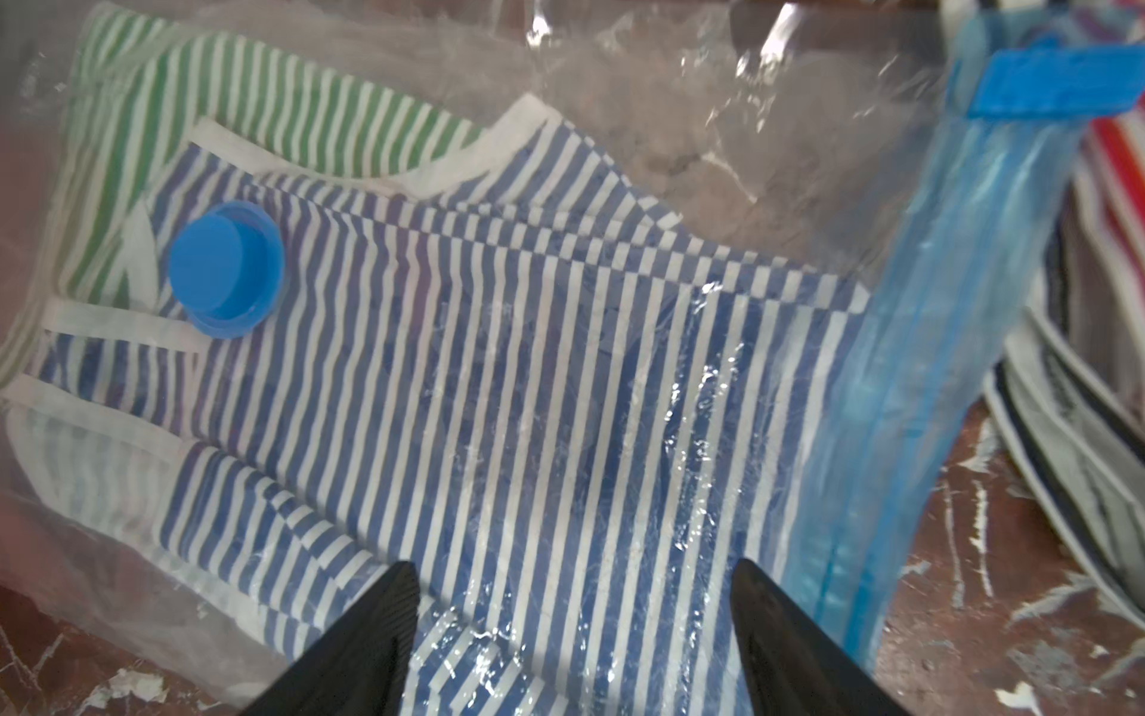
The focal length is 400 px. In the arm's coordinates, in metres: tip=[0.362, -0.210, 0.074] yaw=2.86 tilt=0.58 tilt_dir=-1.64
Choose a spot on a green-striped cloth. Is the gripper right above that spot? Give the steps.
Green-striped cloth: at (161, 73)
Going straight down, the gripper lands at: (591, 511)
Gap right in the picture ≈ -0.210 m
Gap up in the picture ≈ 0.191 m
Picture right, in the arm's axes = (cos(yaw), sin(yaw)) = (cos(2.86), sin(2.86)) = (-0.961, 0.278)
Picture up, in the arm's axes = (-sin(yaw), cos(yaw)) = (-0.278, -0.961)
Move = gap right × picture right + gap up × picture up = -0.210 × (-0.961, 0.278) + 0.191 × (-0.278, -0.961) = (0.149, -0.242) m
Target = tip + move = (0.362, -0.210) + (0.149, -0.242) = (0.511, -0.452) m
Distance to move = √(0.149² + (-0.242)²) = 0.284 m
Lined up (within 0.02 m)? 0.284 ≥ 0.02, so no
